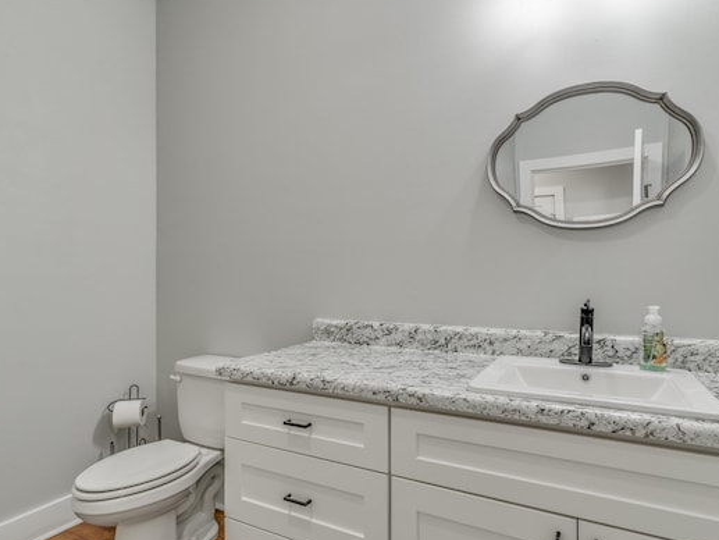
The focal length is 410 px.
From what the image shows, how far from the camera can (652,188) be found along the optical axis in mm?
1231

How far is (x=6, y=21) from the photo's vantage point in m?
1.87

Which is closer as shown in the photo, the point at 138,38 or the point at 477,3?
the point at 477,3

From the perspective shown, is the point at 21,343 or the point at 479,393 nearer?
the point at 479,393

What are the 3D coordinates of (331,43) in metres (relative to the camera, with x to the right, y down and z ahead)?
(-0.12, -1.00, 1.85)

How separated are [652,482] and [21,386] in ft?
7.71

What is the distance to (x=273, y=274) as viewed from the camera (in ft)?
6.58

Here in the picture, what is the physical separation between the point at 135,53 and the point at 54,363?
5.55ft

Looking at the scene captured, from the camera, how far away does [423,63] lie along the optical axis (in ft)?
5.31

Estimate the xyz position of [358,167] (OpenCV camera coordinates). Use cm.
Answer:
(0, -44, 177)

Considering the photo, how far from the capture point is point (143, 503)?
4.96ft

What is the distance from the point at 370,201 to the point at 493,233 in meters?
0.54

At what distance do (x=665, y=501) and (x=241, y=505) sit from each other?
116 centimetres

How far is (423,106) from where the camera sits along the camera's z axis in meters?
1.62

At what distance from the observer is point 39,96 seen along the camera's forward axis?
197 cm

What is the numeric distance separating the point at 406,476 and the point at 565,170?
1094 mm

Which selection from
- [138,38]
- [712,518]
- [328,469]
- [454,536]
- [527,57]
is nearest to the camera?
[712,518]

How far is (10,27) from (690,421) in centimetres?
277

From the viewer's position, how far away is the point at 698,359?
1.16 metres

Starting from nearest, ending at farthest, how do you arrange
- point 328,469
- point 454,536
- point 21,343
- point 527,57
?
point 454,536 < point 328,469 < point 527,57 < point 21,343

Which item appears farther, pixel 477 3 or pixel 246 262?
pixel 246 262

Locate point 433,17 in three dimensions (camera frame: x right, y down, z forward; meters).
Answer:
(0.29, -0.98, 1.60)

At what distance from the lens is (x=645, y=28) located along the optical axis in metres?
1.25
